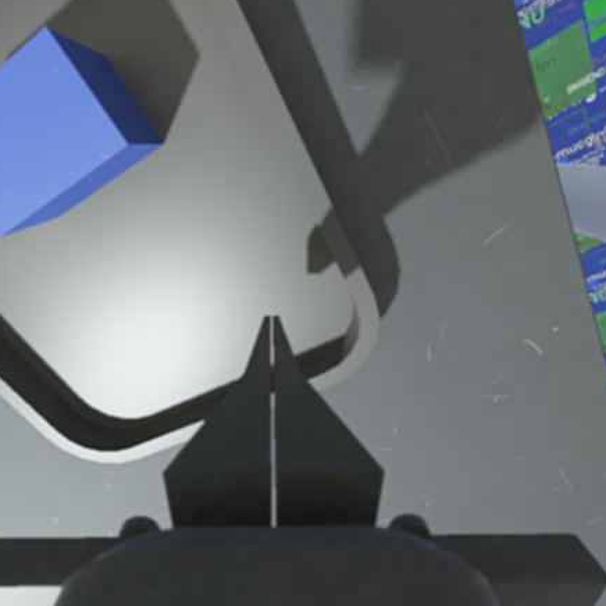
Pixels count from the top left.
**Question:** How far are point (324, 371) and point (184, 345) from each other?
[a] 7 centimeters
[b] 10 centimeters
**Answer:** [a] 7 centimeters

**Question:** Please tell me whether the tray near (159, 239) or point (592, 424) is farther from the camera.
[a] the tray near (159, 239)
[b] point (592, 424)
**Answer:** [b] point (592, 424)

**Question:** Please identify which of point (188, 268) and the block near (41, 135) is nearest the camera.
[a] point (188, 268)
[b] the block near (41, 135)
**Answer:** [b] the block near (41, 135)

